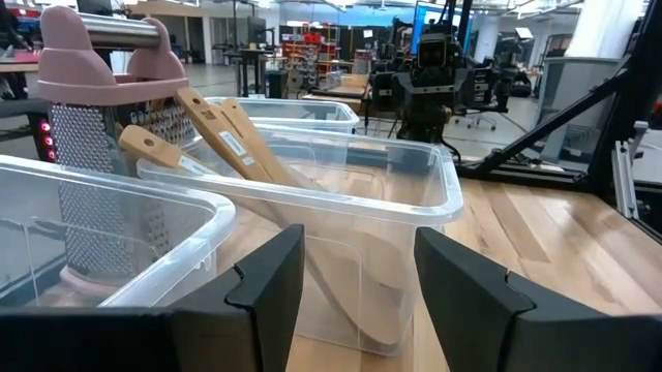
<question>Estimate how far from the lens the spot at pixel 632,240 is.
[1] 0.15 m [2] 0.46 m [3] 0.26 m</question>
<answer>2</answer>
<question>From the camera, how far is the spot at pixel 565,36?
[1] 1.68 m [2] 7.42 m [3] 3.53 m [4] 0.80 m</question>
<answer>3</answer>
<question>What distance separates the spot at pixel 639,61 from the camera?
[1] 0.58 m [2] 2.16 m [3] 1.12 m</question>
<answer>1</answer>
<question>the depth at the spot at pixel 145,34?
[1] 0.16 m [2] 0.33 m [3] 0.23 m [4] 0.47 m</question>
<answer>2</answer>
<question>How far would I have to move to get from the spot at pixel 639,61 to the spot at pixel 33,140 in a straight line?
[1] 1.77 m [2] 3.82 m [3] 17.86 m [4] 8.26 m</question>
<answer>2</answer>
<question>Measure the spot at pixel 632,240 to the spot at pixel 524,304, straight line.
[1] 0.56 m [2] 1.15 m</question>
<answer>1</answer>
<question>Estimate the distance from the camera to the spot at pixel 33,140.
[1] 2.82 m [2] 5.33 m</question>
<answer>1</answer>
